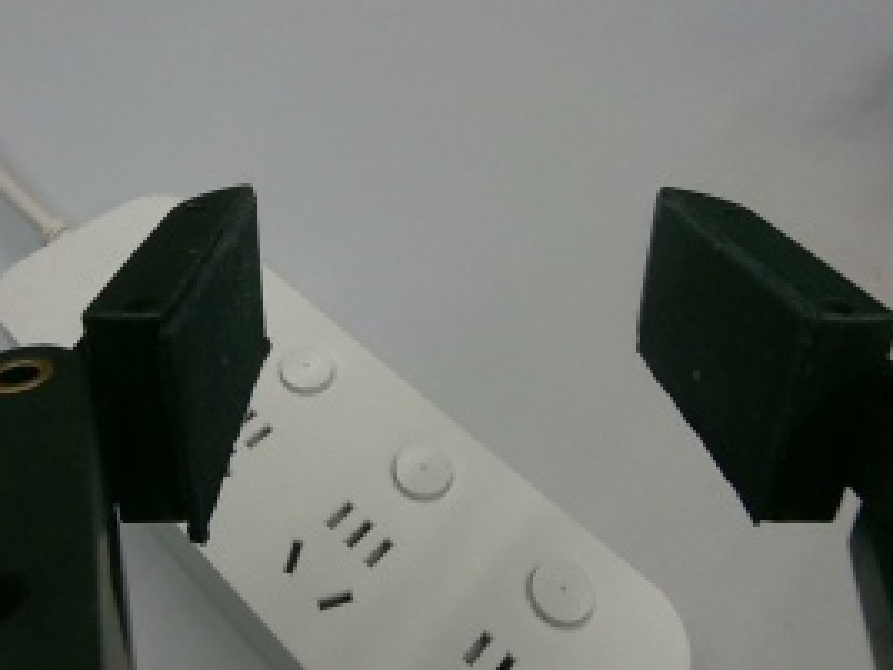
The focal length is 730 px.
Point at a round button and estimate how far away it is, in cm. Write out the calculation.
Pixel: (561, 591)
Opposite edges: (531, 593), (594, 593)
Apparent span = 594 - 531 = 63 px
True span ~ 1.4 cm
Depth = focal length * true span / apparent span = 730 * 1.4 / 63 = 16.2 cm
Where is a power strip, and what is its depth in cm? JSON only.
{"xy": [391, 561], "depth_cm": 16.6}
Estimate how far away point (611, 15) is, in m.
0.404
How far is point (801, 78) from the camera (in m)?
0.373
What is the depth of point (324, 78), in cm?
34.5
